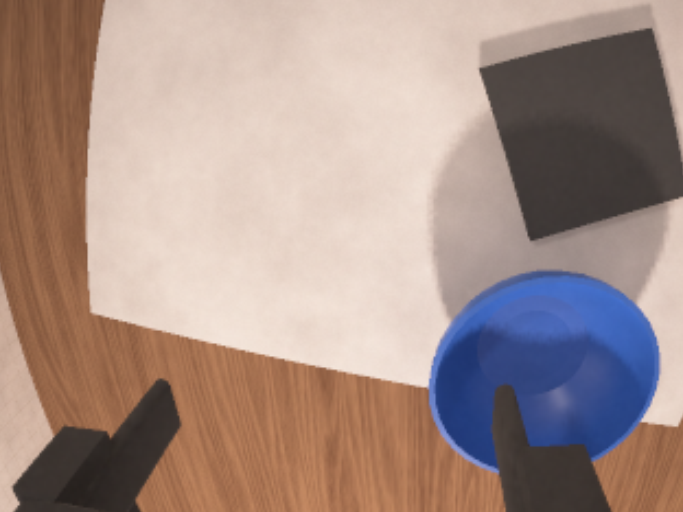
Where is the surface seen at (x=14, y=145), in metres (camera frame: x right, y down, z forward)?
(-0.212, -0.074, 0.280)

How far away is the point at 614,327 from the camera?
23.6 centimetres

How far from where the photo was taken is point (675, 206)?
22.7 cm

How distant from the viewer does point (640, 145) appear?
0.705 feet

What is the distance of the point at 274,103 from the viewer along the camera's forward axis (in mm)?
248

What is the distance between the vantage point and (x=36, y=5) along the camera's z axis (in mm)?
249

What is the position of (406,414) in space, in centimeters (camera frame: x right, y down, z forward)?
(3.7, 9.5, 29.3)

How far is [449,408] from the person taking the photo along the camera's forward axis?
25.2 centimetres

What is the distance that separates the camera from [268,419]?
310mm

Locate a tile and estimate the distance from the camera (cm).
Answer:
[587,132], 21.8 cm

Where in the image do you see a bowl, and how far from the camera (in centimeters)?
(550, 362), 26.3 centimeters

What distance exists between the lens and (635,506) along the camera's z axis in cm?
29.2
